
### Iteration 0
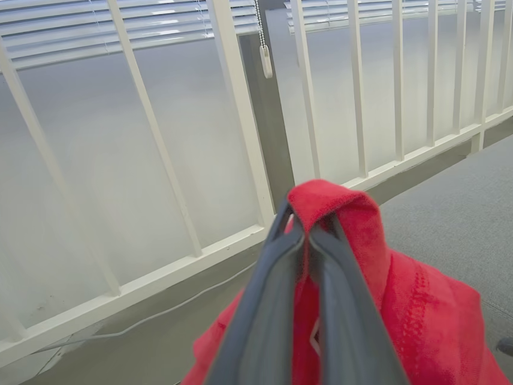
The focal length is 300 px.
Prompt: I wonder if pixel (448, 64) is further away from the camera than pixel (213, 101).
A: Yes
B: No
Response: A

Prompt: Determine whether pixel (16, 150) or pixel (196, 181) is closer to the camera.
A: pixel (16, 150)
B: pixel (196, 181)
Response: A


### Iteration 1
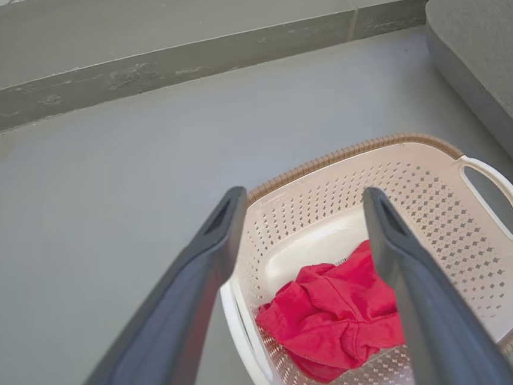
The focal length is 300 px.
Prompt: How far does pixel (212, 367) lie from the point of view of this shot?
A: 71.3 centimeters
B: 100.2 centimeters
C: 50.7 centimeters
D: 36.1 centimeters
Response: D


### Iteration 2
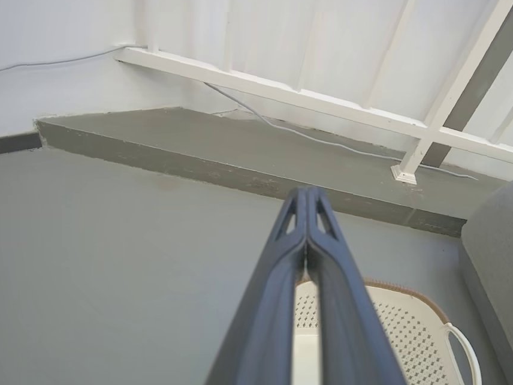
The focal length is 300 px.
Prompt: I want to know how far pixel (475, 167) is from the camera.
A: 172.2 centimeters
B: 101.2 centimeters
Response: B

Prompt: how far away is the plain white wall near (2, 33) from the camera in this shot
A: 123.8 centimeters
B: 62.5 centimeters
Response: B


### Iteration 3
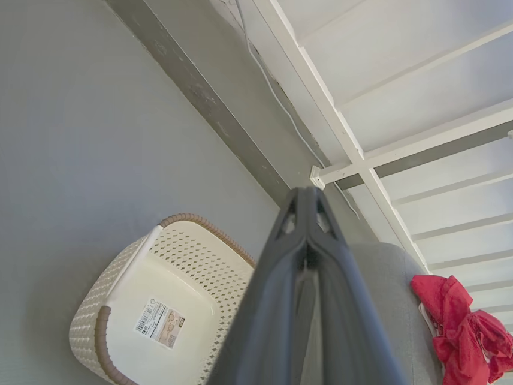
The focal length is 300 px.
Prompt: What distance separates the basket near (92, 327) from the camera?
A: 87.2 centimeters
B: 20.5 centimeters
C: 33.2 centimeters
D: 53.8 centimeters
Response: C

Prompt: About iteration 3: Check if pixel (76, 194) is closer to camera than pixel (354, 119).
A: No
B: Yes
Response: B

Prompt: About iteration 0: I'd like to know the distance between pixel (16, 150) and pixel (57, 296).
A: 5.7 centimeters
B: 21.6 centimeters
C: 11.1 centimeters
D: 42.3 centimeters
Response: D

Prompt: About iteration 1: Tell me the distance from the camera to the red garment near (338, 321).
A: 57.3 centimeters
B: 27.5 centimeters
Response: B

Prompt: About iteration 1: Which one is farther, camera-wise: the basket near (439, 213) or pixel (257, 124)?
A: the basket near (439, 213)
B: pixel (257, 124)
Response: B

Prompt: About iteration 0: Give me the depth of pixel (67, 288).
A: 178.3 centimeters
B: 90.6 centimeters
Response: B

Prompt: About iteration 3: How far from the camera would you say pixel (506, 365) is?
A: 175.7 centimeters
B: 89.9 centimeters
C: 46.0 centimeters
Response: C

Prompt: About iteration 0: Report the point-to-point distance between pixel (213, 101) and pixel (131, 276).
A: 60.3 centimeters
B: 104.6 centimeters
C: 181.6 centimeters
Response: A

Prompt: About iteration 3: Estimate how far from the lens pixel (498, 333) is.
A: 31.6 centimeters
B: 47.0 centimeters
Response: B

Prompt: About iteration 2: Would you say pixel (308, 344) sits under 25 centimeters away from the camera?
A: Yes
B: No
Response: B

